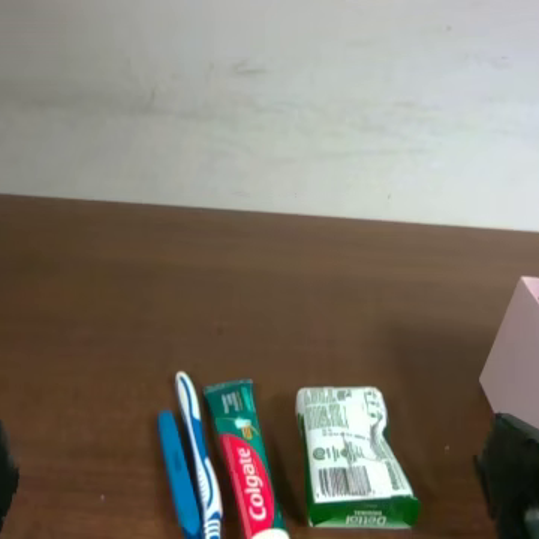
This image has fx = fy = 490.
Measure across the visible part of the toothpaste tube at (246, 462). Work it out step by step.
Physical size ≈ 2.2 cm
Opposite edges: (228, 467), (266, 458)
Size in pixels = √((266 − 228)² + (467 − 458)²) = 39 px
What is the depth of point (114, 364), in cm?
36.6
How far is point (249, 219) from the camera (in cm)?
61.2
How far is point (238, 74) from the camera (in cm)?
55.5
